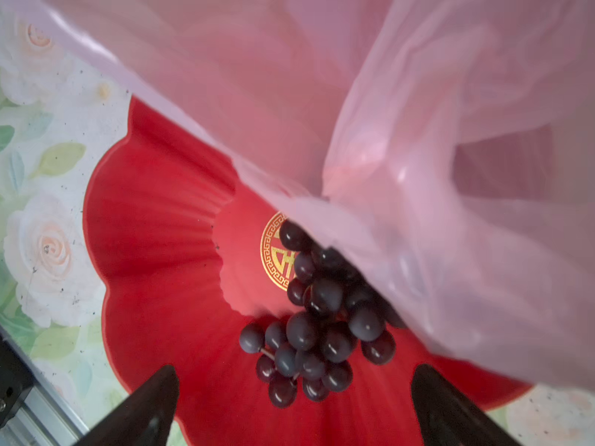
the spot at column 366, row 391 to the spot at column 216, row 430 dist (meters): 0.095
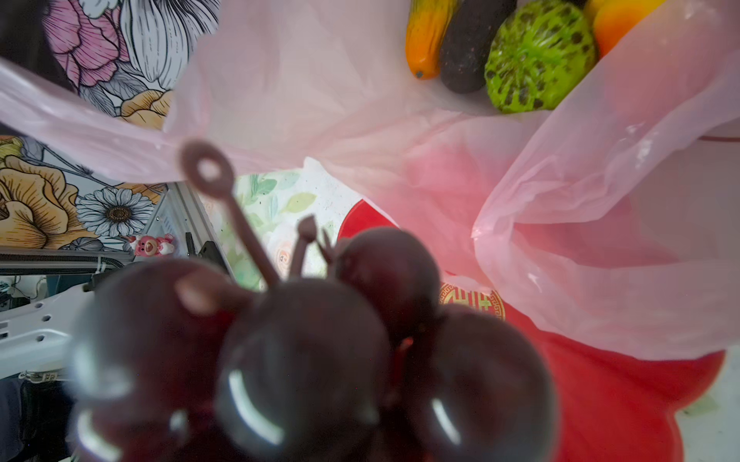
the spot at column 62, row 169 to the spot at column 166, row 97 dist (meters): 0.204
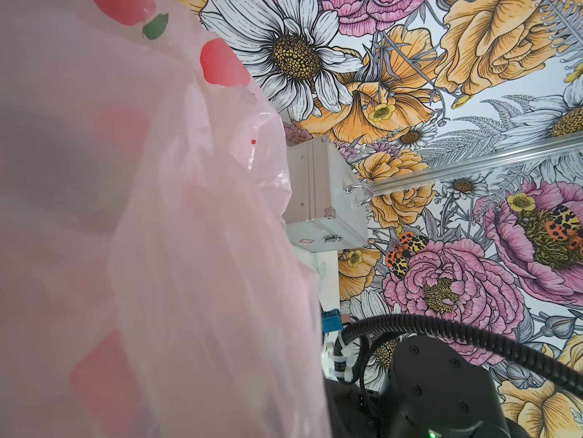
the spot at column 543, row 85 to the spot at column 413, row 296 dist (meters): 0.599
